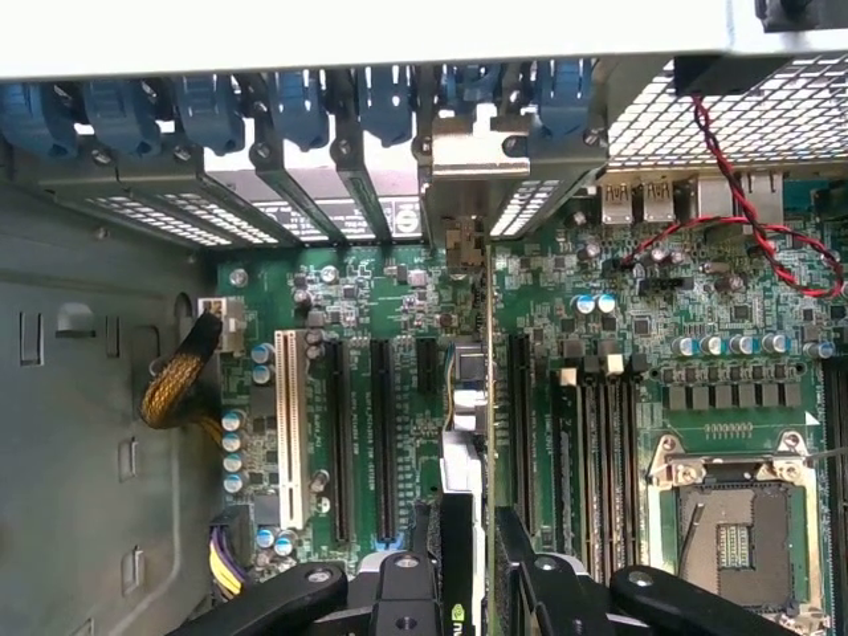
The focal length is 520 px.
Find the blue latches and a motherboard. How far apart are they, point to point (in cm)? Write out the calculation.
Blue latches: at (293, 113), depth: about 11.6 cm
Motherboard: at (398, 297), depth: about 23.8 cm
Gap in the image plane: about 3.9 cm
Depth gap = 23.8 - 11.6 = 12.2 cm
Straight-line distance = sqrt(gap in the image plane^2 + depth gap^2) = sqrt(3.9^2 + 12.2^2) = 12.8 cm
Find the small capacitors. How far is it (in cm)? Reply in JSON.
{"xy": [236, 445], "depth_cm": 23.0}
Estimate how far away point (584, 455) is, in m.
0.234
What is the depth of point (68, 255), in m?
0.152
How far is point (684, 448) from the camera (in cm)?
23.5
